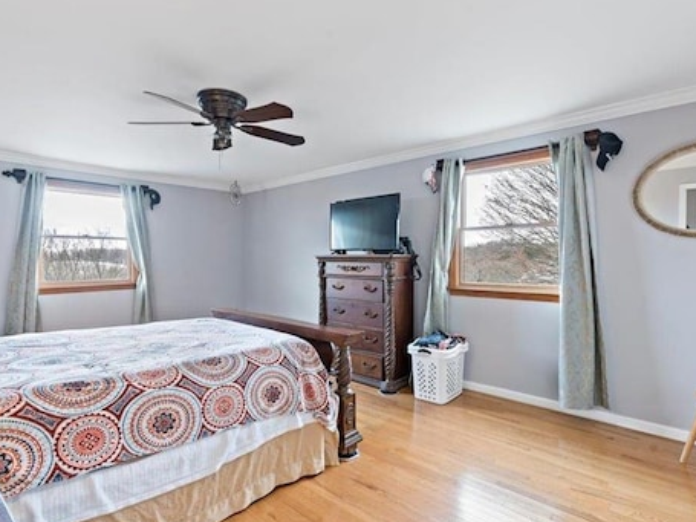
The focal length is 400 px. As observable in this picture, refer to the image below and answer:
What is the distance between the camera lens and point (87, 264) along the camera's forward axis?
4479 mm

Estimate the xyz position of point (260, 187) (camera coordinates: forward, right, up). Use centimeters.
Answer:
(558, -122, 102)

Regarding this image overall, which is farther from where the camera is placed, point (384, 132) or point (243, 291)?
point (243, 291)

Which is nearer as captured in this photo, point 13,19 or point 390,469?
point 13,19

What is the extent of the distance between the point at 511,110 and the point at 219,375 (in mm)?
2649

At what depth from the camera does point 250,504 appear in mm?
1981

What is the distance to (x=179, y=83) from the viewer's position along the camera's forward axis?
239 cm

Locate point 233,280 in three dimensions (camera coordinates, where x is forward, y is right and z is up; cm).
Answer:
(578, -167, -29)

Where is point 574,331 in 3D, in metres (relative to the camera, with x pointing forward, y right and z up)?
(2.99, 1.65, -0.52)

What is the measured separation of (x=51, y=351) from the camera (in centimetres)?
208

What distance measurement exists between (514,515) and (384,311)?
1958 mm

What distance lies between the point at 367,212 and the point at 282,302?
1.95 m

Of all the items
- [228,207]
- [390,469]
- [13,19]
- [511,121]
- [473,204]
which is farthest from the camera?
[228,207]

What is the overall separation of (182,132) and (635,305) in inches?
146

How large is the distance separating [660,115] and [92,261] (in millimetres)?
5398

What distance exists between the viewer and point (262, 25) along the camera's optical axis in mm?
1852

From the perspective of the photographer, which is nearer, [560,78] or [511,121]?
[560,78]

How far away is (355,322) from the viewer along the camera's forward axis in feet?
12.8

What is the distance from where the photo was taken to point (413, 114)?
3004mm

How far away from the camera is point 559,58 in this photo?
2210 millimetres

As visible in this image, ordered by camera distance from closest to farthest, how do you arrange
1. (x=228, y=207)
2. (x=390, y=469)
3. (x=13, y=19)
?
(x=13, y=19), (x=390, y=469), (x=228, y=207)

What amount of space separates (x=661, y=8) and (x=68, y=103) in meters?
3.36

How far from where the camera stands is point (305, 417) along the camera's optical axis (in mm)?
2216
